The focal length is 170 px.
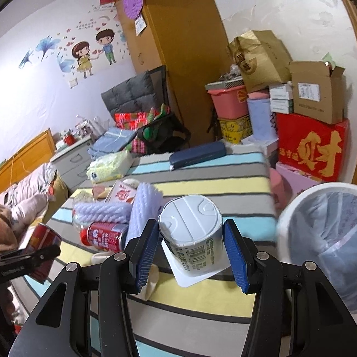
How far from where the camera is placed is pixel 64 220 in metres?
0.372

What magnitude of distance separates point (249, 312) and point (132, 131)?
0.941 metres

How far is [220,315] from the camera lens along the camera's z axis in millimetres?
126

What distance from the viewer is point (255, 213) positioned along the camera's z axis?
22.7 centimetres

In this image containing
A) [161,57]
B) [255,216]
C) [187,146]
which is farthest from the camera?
[187,146]

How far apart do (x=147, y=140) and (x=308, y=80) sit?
2.546ft

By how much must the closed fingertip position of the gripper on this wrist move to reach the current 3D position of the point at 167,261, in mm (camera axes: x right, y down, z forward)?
(-25, 73, 79)

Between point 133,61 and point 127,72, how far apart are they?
0.142 meters

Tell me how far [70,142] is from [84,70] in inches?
31.06

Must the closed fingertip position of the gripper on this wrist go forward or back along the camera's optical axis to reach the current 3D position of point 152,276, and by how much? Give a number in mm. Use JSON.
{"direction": "forward", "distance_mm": 62}

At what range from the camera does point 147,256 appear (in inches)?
3.25

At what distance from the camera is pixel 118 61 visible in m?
1.321

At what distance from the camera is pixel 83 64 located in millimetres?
1186

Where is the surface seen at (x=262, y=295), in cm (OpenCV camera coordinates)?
(3.1, 4.4, 4.6)

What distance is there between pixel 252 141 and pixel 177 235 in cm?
95.5

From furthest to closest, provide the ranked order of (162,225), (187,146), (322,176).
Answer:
(187,146), (322,176), (162,225)

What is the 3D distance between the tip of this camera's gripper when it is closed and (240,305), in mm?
106

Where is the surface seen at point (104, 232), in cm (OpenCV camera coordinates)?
(-10.8, 7.8, 22.0)

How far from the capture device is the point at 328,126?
18.71 inches

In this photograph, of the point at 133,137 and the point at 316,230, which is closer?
the point at 316,230

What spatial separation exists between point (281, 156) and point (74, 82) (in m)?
1.855

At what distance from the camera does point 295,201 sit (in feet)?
0.687

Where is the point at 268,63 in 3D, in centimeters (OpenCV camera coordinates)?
(39.9, -52.8, 55.1)

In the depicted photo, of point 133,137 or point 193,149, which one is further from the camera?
point 133,137

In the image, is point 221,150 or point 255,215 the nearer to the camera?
point 255,215

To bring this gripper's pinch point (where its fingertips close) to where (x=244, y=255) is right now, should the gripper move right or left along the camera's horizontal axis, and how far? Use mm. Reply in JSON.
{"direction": "right", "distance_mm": 22}

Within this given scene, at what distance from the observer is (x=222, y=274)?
168 mm
